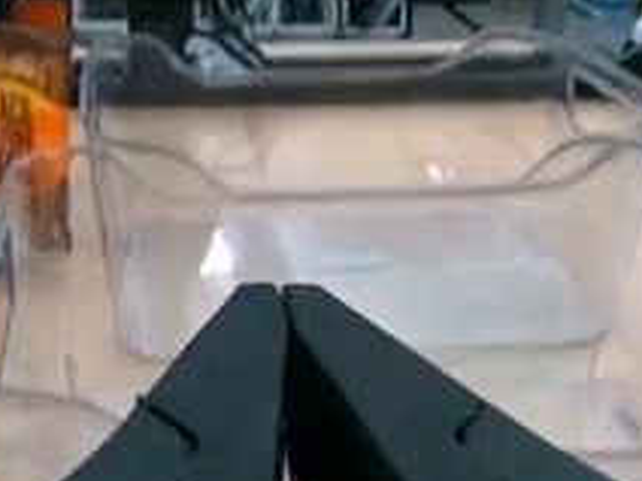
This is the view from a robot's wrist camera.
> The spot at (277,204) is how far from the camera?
The depth is 58.6 centimeters.
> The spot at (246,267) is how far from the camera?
The depth is 51.2 centimeters.
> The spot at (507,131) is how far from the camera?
The depth is 72.4 centimeters.
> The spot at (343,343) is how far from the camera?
The depth is 8.9 centimeters.
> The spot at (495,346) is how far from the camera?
The depth is 45.7 centimeters.
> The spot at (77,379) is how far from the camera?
The depth is 41.1 centimeters.
